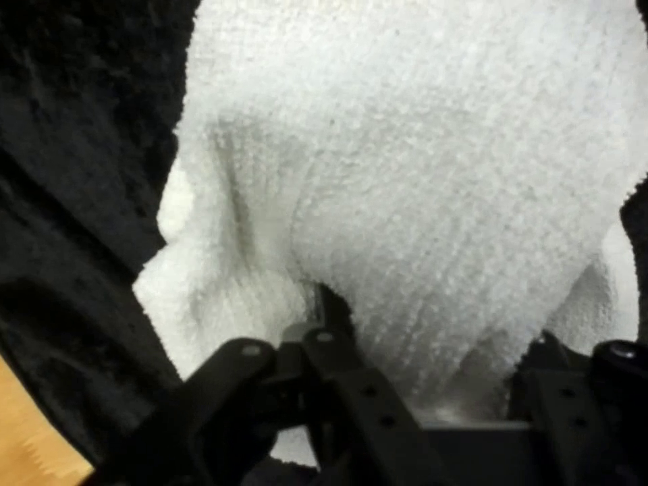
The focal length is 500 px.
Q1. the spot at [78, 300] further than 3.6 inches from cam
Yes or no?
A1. yes

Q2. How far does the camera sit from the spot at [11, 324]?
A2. about 19.8 centimeters

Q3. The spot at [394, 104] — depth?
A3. about 10.9 centimeters

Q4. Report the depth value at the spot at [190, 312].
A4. about 13.5 centimeters

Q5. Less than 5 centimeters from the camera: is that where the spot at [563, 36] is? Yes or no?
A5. no

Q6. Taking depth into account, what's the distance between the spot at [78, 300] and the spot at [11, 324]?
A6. about 3.1 centimeters

